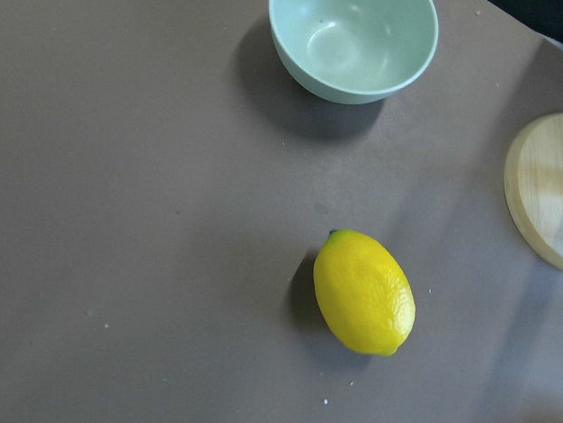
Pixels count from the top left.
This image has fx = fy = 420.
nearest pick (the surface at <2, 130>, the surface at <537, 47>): surface at <2, 130>
